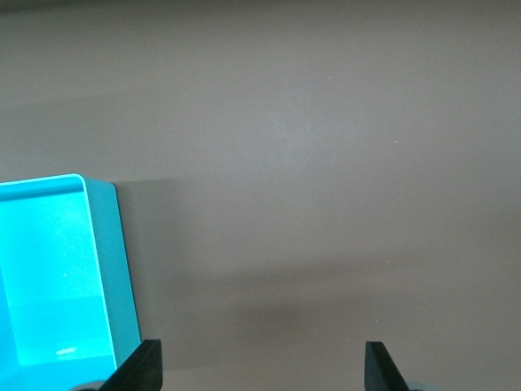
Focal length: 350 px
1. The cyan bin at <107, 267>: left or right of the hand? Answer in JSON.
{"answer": "left"}
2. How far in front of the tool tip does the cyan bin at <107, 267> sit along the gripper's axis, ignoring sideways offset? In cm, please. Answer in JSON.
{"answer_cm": 34.4}
